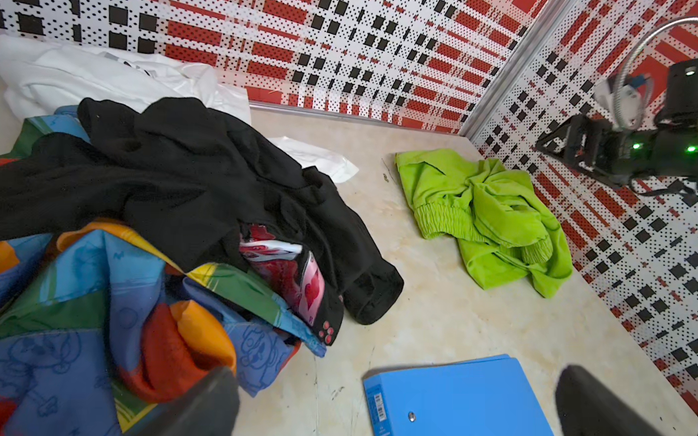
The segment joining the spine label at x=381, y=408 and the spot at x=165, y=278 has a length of 21 cm.
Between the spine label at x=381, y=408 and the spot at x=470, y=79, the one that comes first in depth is the spine label at x=381, y=408.
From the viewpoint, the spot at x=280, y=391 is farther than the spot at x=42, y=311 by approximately 9 cm.
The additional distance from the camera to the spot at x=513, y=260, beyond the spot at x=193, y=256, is 31 cm.
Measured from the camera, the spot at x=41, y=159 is 28 cm away.
